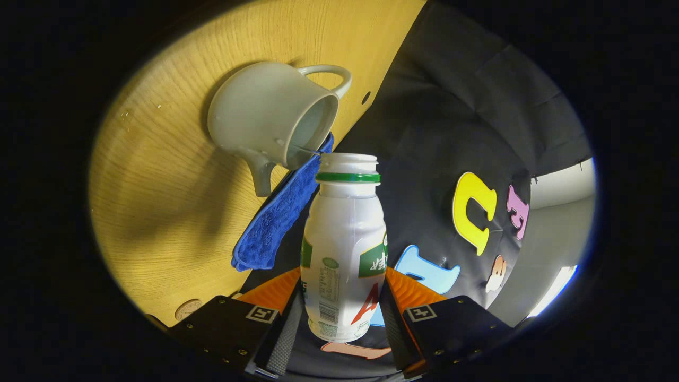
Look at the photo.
### Check: the surface at x=442, y=137 nearer than 20 centimetres to camera? Return a boolean.
false

### What is the depth value of the surface at x=456, y=280? Tell me briefly.
It's about 44.2 centimetres away.

### Compute the depth of the surface at x=341, y=258 in camera coordinates. Tell me briefly.
It's roughly 7.8 centimetres from the lens.

### At what distance from the camera does the surface at x=269, y=151 appear? Tell me briefly.
Somewhere near 8.6 centimetres.

### How far back from the lens is the surface at x=477, y=205? Tell me briefly.
The camera is 51.2 centimetres from the surface at x=477, y=205.

